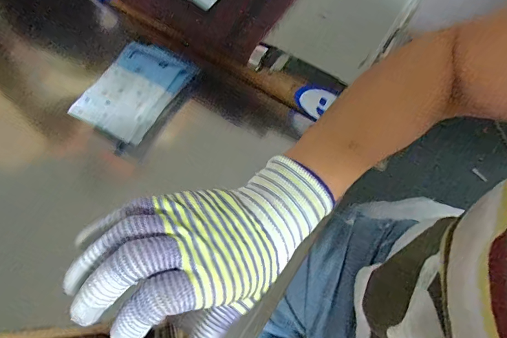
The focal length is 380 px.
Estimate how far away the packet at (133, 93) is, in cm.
47.1
